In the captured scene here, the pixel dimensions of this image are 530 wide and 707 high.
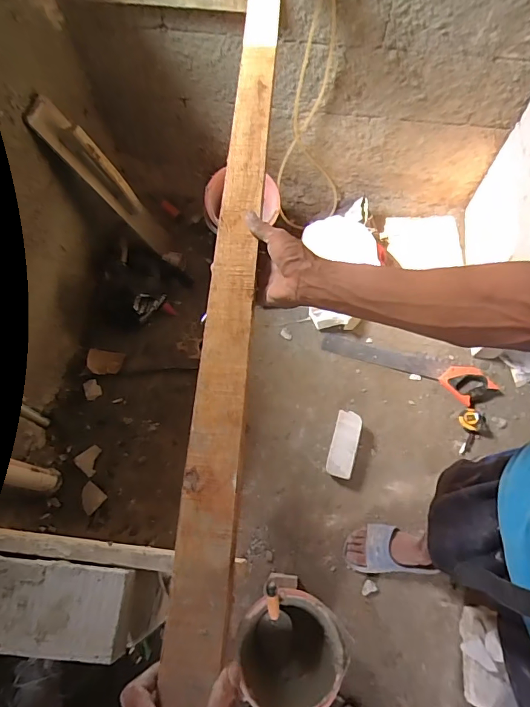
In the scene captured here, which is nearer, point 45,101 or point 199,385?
point 199,385

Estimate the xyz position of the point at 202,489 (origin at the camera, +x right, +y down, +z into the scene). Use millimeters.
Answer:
(-63, 139, 434)

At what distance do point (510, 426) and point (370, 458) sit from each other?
0.480 meters

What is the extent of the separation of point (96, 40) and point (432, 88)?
104.1 centimetres

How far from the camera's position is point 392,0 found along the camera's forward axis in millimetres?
1091

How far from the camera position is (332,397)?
1.418 metres

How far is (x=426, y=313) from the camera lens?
0.421 meters

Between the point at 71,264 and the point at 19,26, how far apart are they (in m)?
0.644

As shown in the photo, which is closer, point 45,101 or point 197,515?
point 197,515

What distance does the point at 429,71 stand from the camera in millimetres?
1226

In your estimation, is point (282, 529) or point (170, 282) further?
point (170, 282)

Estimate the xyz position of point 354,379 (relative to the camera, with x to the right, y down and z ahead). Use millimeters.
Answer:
(305, 89, 1441)

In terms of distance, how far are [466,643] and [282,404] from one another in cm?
79.1

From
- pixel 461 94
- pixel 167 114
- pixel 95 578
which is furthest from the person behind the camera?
pixel 167 114

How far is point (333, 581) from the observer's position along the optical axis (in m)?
1.195

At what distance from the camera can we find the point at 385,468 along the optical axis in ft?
4.312

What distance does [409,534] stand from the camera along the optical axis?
4.042ft

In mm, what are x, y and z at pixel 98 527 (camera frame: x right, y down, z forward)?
(-489, 510, 1245)

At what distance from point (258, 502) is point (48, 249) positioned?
3.310 feet

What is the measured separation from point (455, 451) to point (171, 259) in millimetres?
1185

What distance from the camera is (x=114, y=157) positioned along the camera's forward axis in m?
1.669

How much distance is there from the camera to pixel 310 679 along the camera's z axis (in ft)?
3.480

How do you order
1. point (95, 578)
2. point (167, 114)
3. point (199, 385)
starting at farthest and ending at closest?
point (167, 114)
point (199, 385)
point (95, 578)
